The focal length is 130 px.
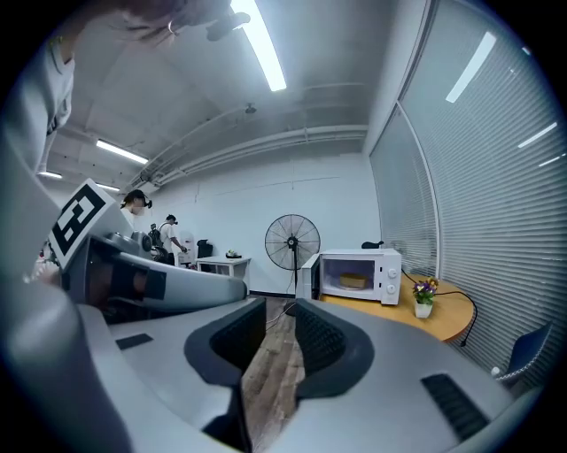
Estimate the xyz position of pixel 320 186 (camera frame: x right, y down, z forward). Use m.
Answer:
(0.640, -0.763, 2.223)

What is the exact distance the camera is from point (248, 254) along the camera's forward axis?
2.450 metres

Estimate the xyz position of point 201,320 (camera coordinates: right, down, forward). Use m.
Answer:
(-0.048, 0.053, 0.062)

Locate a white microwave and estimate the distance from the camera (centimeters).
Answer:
(359, 275), 71.8 centimeters

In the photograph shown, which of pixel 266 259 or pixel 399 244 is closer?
pixel 399 244

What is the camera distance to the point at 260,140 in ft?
6.462

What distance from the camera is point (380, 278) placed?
534mm

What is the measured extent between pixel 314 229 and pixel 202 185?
287.2 centimetres

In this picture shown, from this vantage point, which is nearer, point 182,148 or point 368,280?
point 368,280

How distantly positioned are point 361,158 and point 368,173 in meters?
0.337

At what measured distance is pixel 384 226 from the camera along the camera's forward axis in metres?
1.582

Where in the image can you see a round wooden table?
(434, 314)

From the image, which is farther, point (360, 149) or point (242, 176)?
point (242, 176)

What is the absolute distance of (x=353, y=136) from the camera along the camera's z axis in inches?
70.96

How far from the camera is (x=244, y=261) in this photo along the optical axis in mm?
2273

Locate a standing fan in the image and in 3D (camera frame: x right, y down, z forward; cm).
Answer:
(292, 243), at (12.8, 19.0, 182.3)

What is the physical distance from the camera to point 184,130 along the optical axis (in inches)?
82.19

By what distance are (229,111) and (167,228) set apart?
231.7cm

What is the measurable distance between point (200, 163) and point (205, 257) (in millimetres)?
2006

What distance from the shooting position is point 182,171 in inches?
99.20
